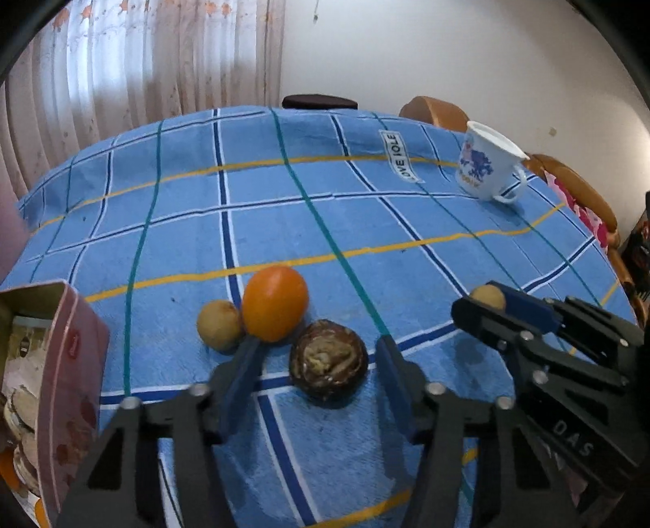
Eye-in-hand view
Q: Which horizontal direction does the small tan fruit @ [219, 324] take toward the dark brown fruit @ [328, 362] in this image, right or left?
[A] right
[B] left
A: [A]
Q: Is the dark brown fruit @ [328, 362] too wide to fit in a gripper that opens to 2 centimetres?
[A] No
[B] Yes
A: [B]
